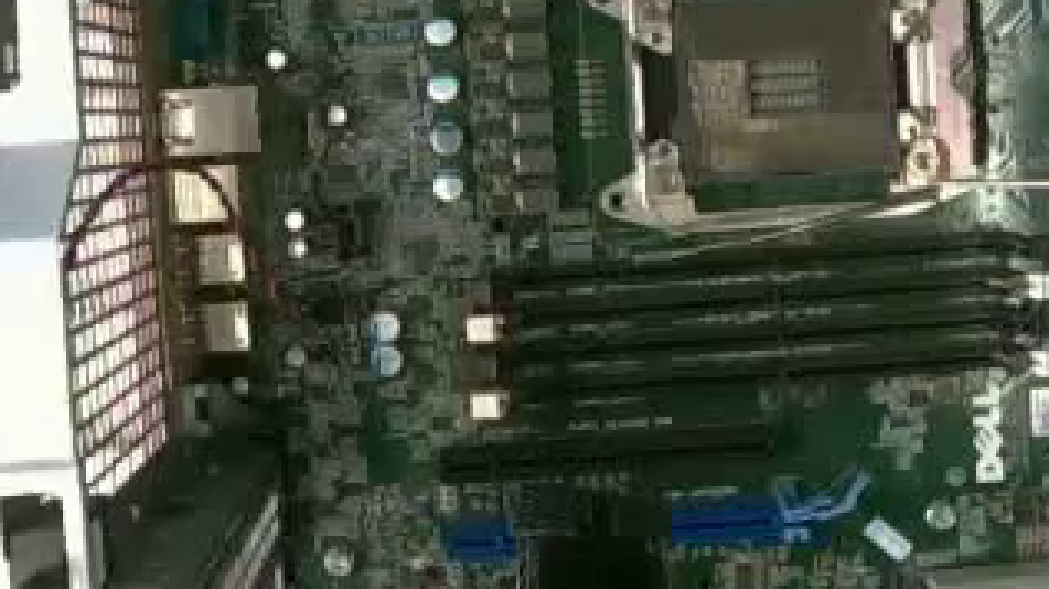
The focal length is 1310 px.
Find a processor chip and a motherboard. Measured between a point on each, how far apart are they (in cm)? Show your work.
Processor chip: pixel (782, 47), depth ≈ 35.1 cm
Motherboard: pixel (772, 163), depth ≈ 35.2 cm
Gap across the image ≈ 3.1 cm
Depth gap = 35.2 - 35.1 = 0.1 cm
Total distance = sqrt(gap across the image^2 + depth gap^2) = sqrt(3.1^2 + 0.1^2) = 3.1 cm
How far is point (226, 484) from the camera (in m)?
0.31
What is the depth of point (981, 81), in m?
0.35
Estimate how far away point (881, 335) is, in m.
0.35
